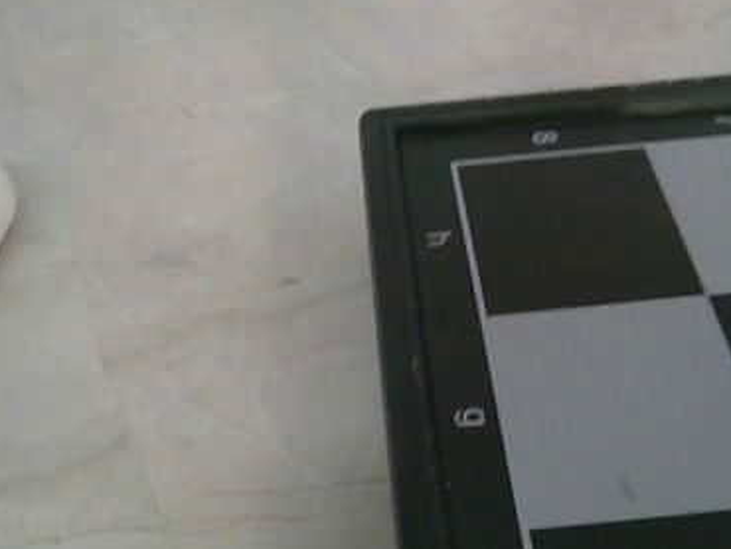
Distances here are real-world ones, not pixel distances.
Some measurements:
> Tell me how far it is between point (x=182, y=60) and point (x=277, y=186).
About 7.3 centimetres.
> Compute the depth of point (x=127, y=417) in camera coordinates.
About 17.9 centimetres.
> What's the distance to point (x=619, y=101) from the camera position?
About 17.2 centimetres.
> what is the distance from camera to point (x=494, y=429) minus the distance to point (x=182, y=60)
About -14.1 centimetres.
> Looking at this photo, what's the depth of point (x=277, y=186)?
About 22.4 centimetres.
